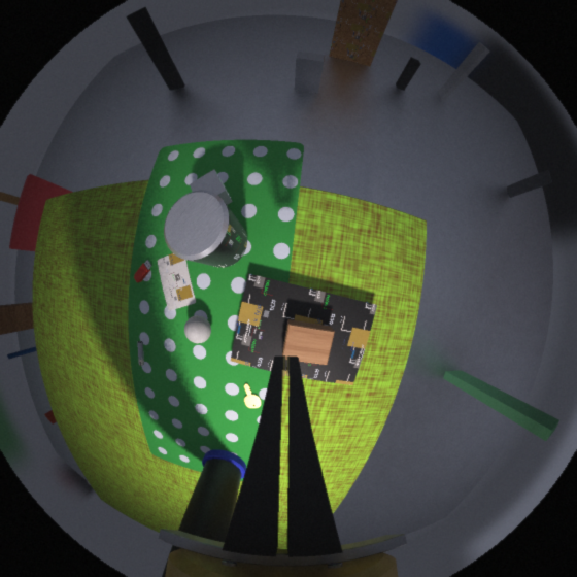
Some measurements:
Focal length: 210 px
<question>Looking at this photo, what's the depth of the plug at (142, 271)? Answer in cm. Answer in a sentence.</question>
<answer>The z-distance from the camera to the plug at (142, 271) is 27.8 centimetres.</answer>
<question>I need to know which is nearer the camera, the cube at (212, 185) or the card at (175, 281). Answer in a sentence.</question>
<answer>In this photo, of the cube at (212, 185) and the card at (175, 281), the one closer to the camera is the cube.</answer>
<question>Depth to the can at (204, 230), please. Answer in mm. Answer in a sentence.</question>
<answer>Along the camera's viewing axis, the can at (204, 230) is 179 millimetres out.</answer>
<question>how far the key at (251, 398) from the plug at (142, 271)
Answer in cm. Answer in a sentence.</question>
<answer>Between the key at (251, 398) and the plug at (142, 271), the distance is 27.2 centimetres.</answer>
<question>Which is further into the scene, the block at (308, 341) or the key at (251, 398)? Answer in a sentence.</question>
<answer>Of the two, the block at (308, 341) and the key at (251, 398), the farther is the key.</answer>
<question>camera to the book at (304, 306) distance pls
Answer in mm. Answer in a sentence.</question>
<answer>The book at (304, 306) lies at roughly 275 millimetres from the camera.</answer>
